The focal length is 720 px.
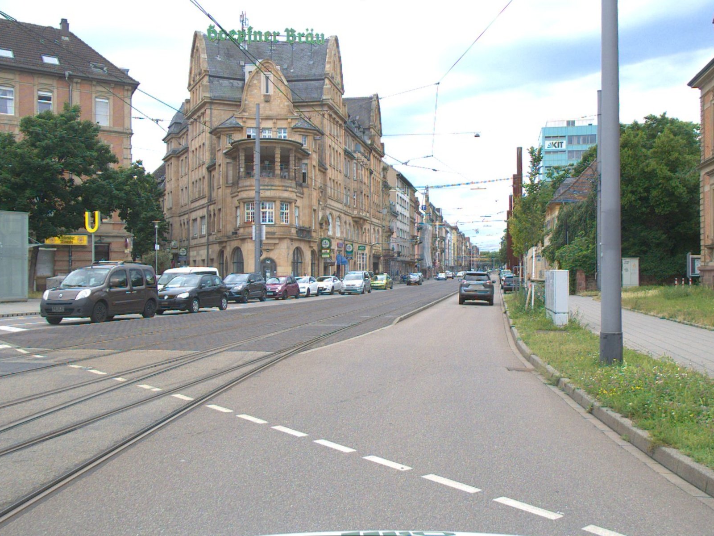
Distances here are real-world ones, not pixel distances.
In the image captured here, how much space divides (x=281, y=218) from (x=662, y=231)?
30.5 meters

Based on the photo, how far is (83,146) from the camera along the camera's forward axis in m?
44.8

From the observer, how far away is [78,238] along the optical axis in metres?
54.3

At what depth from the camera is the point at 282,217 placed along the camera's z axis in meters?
62.3

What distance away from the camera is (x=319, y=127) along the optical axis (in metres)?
77.7

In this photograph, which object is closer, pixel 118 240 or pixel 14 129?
pixel 14 129

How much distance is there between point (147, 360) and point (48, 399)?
3660mm

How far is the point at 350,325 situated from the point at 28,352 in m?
8.99

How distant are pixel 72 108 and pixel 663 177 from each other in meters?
37.7

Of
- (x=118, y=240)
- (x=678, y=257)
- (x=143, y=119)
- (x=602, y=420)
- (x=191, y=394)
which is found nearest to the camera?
(x=602, y=420)

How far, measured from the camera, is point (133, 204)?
158 feet

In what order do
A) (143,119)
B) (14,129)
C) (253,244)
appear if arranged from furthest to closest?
1. (253,244)
2. (14,129)
3. (143,119)

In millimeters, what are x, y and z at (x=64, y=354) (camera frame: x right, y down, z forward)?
(-5452, 1542, 13449)

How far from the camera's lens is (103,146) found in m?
47.2

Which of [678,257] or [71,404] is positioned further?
[678,257]

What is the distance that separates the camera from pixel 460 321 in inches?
932

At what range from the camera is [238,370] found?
11263 millimetres

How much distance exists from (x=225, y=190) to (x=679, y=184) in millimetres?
40008

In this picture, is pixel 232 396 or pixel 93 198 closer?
pixel 232 396

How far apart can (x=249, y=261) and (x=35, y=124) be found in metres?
22.1

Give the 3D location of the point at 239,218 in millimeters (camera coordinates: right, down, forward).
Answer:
(-10871, -4351, 66571)

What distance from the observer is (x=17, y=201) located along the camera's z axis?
4375 cm

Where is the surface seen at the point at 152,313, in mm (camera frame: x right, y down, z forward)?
(-6801, 1433, 23978)
